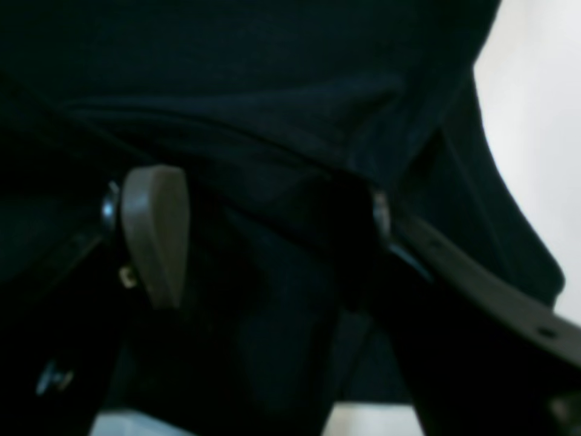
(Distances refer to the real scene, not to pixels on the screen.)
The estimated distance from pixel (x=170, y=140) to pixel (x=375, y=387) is 0.117 metres.
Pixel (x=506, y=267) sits 0.128 metres from the camera.
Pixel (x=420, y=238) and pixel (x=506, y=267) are 0.069 metres apart.
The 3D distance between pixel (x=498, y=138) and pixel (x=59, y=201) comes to 0.172 metres.
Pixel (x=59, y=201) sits 0.122 metres from the camera.
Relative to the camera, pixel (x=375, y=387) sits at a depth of 0.117 metres.
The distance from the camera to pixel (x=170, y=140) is 0.125 metres.
